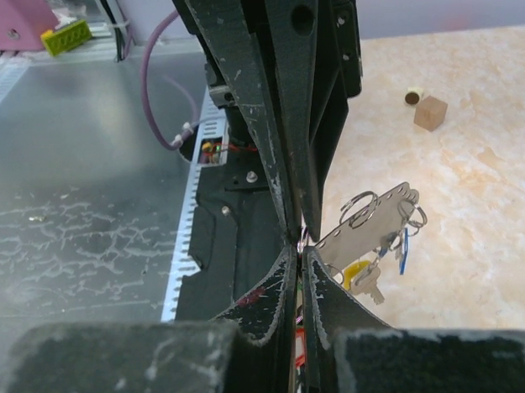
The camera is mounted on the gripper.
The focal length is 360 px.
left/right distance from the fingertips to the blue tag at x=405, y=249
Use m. Probably 0.100 metres to the right.
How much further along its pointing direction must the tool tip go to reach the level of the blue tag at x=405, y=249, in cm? Estimated 12.2 centimetres.
